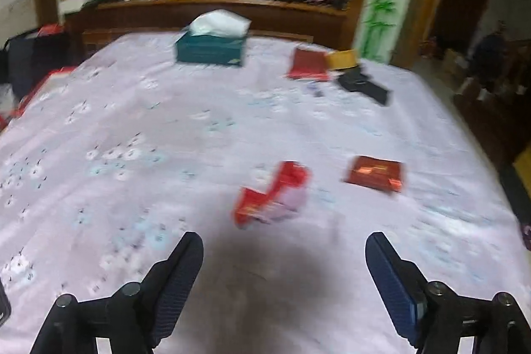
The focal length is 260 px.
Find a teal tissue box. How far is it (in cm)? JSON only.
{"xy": [211, 47], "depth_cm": 45.1}
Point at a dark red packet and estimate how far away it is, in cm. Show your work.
Position in the image: (375, 173)
Opposite edges: (371, 188), (379, 158)
Size in the image = sqrt((379 - 371)^2 + (188 - 158)^2) = 31 px
True size: about 3.7 cm
Distance from the camera = focal length * true size / size in the image = 260 * 3.7 / 31 = 31.0 cm
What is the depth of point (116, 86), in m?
0.39
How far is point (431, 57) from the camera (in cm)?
364.2
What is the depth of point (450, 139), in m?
0.42
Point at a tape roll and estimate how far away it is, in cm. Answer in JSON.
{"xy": [341, 59], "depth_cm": 51.9}
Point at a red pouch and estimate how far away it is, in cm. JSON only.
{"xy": [308, 64], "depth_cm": 51.1}
